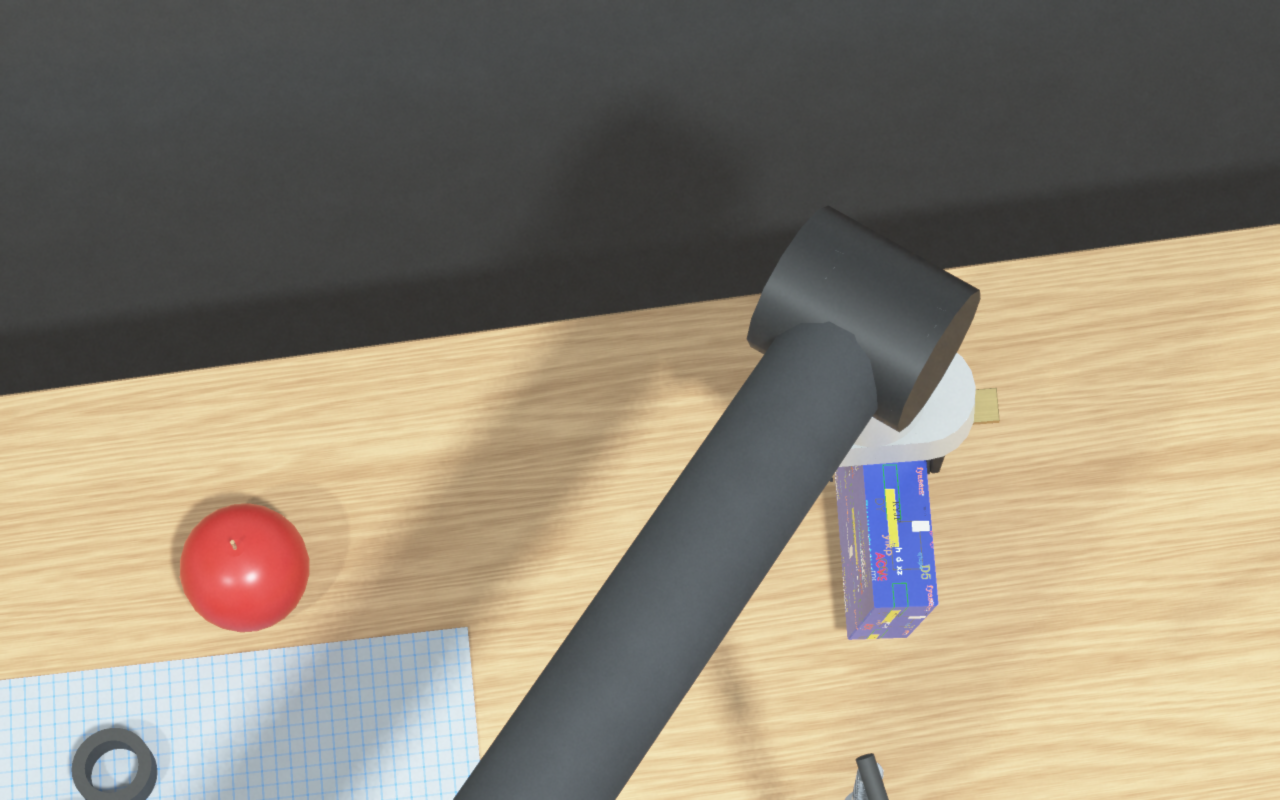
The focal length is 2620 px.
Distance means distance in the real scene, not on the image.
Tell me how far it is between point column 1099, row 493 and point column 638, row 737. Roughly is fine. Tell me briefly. 0.6 meters
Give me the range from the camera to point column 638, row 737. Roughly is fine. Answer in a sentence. Point column 638, row 737 sits about 1.1 meters away.
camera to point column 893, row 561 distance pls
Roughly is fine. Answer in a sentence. It's 1.5 meters away.
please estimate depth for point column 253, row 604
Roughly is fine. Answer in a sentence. The camera is 1.6 meters from point column 253, row 604.
